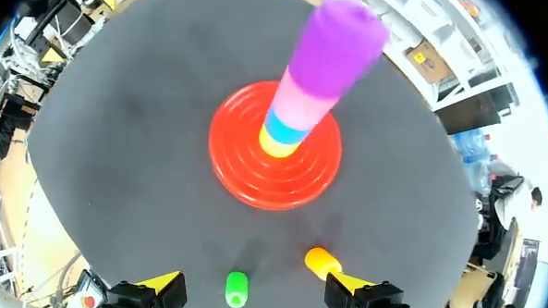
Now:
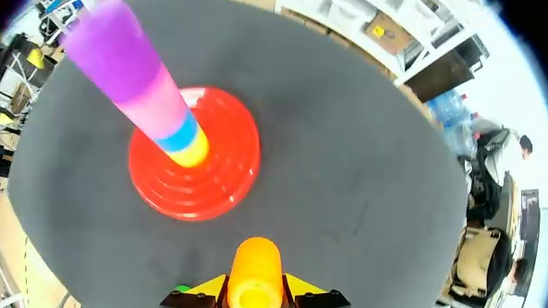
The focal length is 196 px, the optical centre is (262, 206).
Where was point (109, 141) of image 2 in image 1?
[177, 105]
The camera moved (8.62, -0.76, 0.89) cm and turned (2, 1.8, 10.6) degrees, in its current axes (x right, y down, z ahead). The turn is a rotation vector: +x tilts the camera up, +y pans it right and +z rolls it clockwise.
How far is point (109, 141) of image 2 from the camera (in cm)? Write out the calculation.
Same point in image 1: (177, 105)
Lens distortion: too large to triangulate
Depth by eye ≈ 21.9 cm
